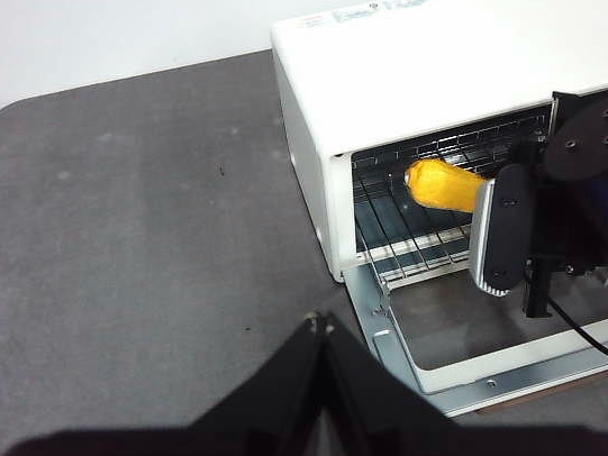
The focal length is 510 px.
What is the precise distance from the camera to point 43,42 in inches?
30.46

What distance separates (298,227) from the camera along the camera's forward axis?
23.45 inches

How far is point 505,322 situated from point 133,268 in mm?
399

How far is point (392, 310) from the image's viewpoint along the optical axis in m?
0.51

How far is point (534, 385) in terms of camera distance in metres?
0.40

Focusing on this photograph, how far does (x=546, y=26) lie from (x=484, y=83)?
0.10 metres

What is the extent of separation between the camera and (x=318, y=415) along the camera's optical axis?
0.12 metres

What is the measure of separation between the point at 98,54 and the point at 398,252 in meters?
0.59

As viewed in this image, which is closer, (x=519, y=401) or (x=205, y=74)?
(x=519, y=401)

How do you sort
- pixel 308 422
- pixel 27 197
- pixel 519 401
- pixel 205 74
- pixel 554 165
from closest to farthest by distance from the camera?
pixel 308 422, pixel 554 165, pixel 519 401, pixel 27 197, pixel 205 74

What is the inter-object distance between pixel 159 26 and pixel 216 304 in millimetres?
485

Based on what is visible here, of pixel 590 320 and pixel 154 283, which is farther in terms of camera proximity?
pixel 154 283

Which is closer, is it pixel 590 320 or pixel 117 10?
pixel 590 320

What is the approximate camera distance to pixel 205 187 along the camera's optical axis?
0.66 metres

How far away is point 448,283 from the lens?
0.53 metres

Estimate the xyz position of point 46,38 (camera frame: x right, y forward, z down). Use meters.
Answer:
(-0.379, 0.770, -0.280)

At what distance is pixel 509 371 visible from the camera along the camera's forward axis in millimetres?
411

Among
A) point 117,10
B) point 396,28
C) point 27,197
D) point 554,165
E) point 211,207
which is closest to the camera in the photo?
point 554,165

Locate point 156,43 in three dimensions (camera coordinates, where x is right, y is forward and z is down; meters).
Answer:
(-0.231, 0.814, -0.291)

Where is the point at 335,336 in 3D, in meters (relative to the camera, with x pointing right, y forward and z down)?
(0.007, 0.113, 0.024)

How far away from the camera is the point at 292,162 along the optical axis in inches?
26.22

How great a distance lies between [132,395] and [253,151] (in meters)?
0.34

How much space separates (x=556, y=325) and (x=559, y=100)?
9.52 inches
